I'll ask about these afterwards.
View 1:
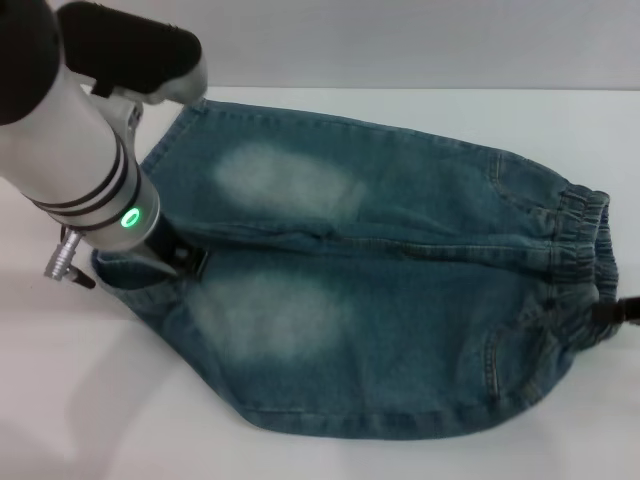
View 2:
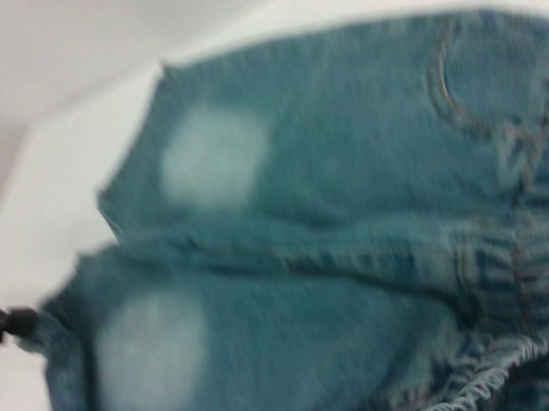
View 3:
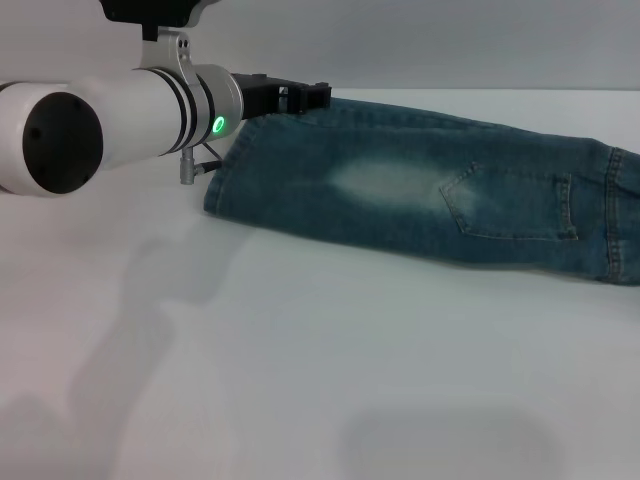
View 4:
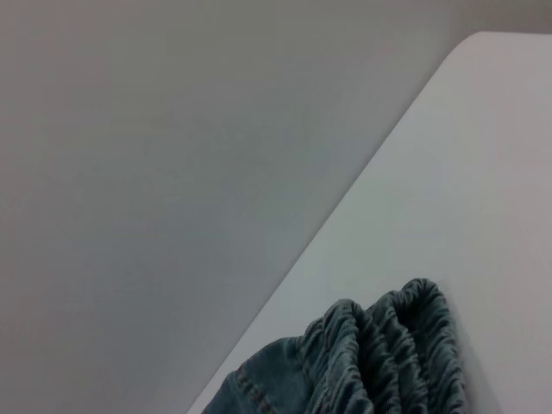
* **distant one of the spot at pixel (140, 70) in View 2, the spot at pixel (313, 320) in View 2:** The spot at pixel (140, 70) in View 2
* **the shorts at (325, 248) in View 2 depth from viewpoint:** 29.4 centimetres
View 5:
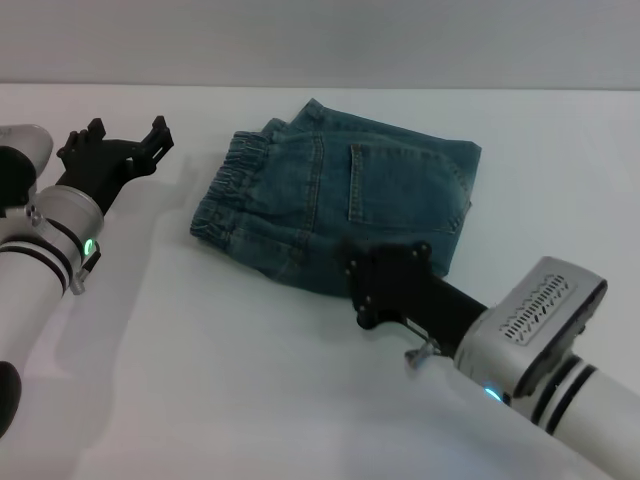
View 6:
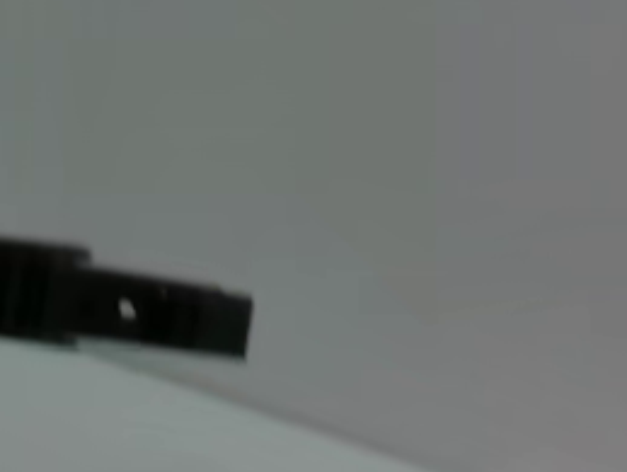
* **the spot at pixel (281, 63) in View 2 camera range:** 43.8 centimetres
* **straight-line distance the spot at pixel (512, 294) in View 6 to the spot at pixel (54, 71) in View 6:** 24.6 centimetres
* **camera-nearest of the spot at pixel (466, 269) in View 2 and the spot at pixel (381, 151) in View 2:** The spot at pixel (466, 269) in View 2
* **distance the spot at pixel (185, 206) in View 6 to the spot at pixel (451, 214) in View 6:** 13.3 centimetres
